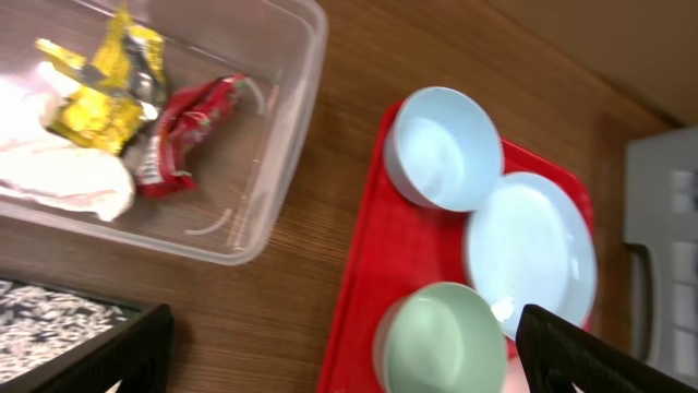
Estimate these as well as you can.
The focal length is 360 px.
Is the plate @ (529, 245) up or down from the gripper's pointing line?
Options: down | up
down

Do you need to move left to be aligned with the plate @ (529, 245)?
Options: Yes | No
No

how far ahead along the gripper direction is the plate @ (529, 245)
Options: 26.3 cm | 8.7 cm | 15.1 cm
26.3 cm

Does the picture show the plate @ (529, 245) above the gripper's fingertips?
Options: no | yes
yes

